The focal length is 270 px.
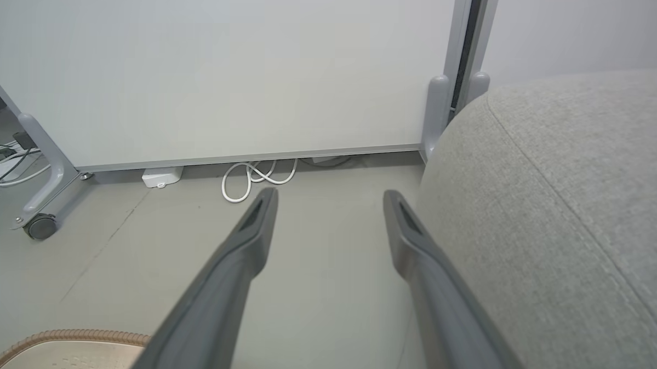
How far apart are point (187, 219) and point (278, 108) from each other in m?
0.339

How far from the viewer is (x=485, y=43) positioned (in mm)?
489

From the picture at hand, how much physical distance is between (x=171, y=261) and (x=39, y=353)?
0.257 metres

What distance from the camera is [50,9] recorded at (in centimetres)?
46.2

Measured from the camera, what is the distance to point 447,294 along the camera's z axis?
0.063m

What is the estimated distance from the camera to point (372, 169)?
0.706 meters

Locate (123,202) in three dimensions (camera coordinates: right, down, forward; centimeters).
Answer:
(-54.7, 4.7, 70.6)

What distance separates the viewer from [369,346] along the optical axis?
1.310 ft

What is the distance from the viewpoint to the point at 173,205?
676mm

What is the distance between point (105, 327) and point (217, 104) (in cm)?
46.7

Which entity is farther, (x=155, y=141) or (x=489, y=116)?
(x=155, y=141)

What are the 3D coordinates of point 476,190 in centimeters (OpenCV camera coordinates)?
(11.6, 0.5, 20.6)

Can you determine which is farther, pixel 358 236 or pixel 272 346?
pixel 358 236

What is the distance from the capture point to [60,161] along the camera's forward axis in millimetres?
683

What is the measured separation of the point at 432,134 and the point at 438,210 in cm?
39.7

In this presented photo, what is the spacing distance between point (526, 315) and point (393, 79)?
0.491 m

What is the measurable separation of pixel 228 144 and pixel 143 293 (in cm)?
35.7

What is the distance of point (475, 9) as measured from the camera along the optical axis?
1.496 ft

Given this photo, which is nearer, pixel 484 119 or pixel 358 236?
pixel 484 119

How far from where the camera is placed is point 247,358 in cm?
40.1

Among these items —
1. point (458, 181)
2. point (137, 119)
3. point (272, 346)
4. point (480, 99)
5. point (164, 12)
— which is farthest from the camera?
point (137, 119)

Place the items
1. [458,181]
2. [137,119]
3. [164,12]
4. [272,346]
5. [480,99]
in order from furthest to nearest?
1. [137,119]
2. [164,12]
3. [272,346]
4. [480,99]
5. [458,181]

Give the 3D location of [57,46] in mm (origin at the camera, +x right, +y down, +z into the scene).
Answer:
(-539, -275, 506)
